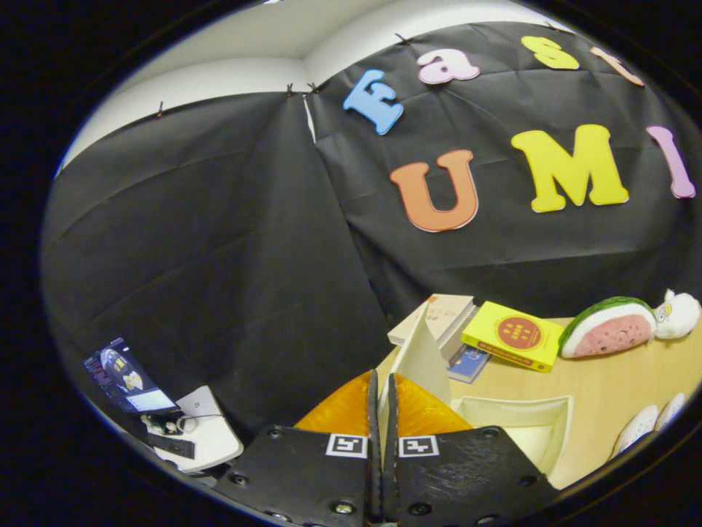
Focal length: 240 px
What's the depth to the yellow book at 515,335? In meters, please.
From where the picture was taken, the yellow book at 515,335 is about 0.462 m away.

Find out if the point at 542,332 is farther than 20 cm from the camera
yes

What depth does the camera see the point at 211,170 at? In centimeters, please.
Seen from the camera, the point at 211,170 lies at a depth of 72.8 cm.

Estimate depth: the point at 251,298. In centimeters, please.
The camera is separated from the point at 251,298 by 84.5 cm.

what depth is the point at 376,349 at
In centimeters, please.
The z-distance from the camera to the point at 376,349 is 111.2 cm.

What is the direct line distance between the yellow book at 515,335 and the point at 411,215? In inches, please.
The distance separating the yellow book at 515,335 and the point at 411,215 is roughly 25.0 in.

